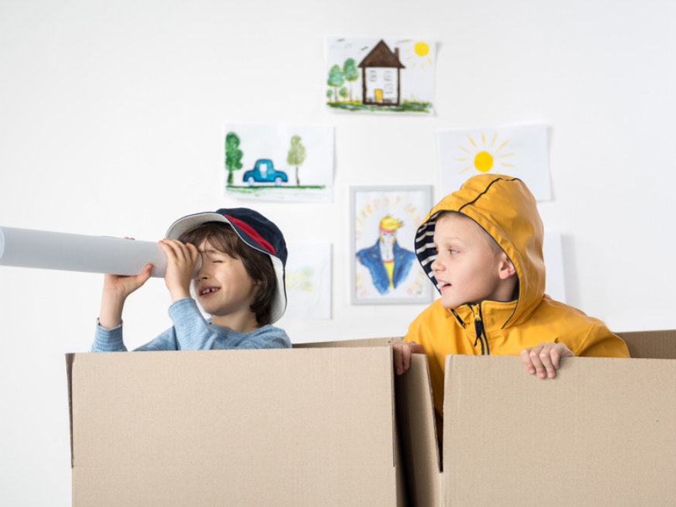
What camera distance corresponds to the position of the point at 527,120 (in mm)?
1713

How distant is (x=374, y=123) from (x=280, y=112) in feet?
0.90

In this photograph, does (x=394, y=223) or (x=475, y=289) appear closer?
(x=475, y=289)

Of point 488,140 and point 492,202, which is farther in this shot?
point 488,140

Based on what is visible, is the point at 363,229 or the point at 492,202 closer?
the point at 492,202

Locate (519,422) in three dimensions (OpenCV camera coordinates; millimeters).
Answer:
(193, 180, 627)

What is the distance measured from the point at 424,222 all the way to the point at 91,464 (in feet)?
2.31

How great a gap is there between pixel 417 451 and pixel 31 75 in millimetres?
1565

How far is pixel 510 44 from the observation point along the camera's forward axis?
172 cm

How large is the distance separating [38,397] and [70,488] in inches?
10.5

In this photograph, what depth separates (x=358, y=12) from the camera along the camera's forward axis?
5.57 feet

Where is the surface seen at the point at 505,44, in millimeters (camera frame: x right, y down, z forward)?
(491, -612, 1723)

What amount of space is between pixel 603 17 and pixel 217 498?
172cm

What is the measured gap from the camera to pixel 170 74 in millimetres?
1684

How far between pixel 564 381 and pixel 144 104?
144 centimetres

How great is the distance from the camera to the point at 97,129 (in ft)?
5.51

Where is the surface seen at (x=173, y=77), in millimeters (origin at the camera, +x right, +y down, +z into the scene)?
(-471, -504, 1684)

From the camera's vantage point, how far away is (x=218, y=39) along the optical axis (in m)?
1.69

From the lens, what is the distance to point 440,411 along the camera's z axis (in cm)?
89

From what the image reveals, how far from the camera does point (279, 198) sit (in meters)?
1.68

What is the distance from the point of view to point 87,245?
77cm
